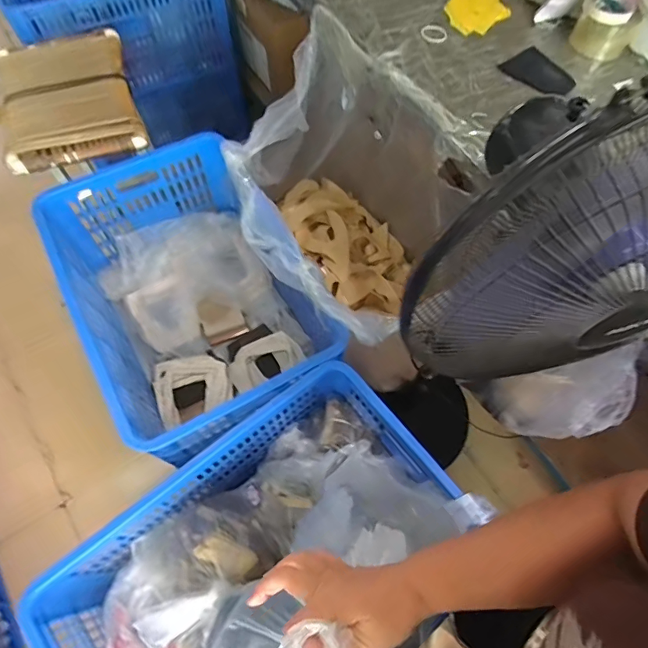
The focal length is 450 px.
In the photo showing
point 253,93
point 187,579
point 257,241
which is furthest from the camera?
point 253,93

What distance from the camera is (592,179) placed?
0.374 metres

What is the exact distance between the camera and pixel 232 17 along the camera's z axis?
150.2cm

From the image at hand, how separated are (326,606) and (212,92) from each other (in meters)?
1.602

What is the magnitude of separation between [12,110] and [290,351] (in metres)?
0.806

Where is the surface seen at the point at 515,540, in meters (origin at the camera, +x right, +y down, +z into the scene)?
(0.161, 0.182, 0.369)

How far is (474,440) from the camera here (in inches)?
50.96

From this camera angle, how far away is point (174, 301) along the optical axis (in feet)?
3.728

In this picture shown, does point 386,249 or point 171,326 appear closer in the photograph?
point 171,326

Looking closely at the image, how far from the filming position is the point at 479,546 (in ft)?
1.240

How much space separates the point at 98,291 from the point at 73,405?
1.732 ft

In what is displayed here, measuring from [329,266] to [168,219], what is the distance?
404 millimetres

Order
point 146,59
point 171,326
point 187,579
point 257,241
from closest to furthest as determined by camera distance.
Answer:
point 187,579
point 257,241
point 171,326
point 146,59

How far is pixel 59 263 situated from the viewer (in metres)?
0.867

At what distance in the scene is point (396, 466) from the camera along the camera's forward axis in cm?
79.5

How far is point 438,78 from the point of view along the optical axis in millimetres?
822

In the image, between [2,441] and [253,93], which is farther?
[253,93]

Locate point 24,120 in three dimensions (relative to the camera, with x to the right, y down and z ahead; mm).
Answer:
(-662, -449, 1052)

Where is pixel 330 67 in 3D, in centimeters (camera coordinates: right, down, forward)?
(1.6, -56.8, 103.9)

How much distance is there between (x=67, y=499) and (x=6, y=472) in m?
0.223

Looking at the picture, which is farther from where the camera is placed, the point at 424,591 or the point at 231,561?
the point at 231,561

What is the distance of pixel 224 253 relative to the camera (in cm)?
117.4

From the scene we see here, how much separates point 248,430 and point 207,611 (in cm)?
29.1
